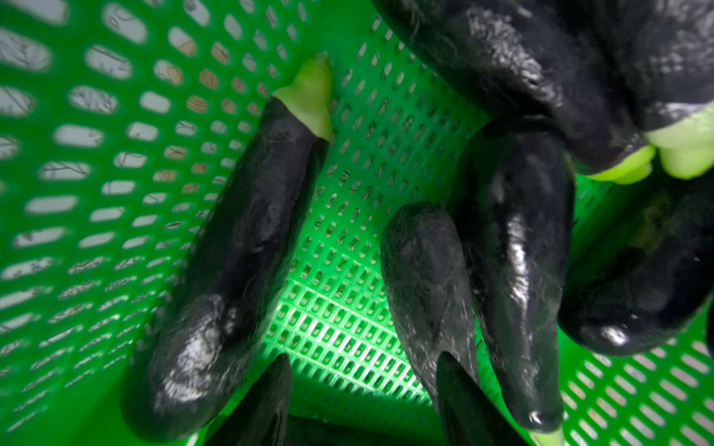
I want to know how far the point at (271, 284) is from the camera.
~0.098 m
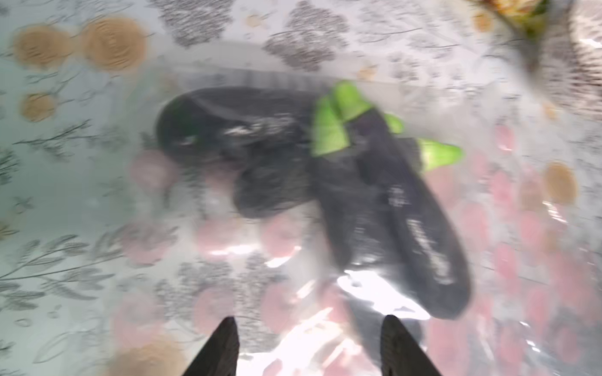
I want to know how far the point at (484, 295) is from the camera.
~0.232 m
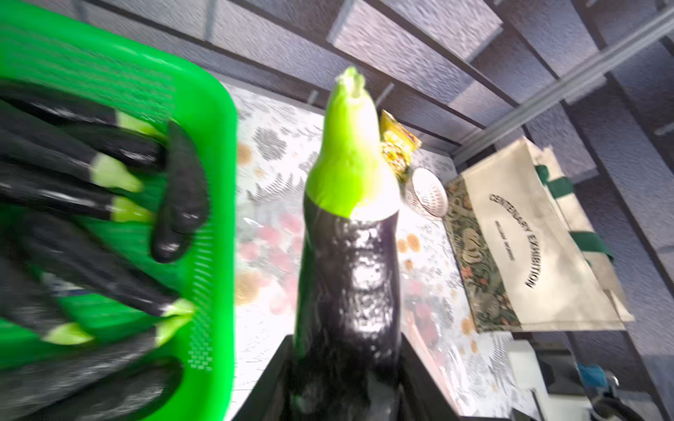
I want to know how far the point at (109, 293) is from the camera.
~0.216 m
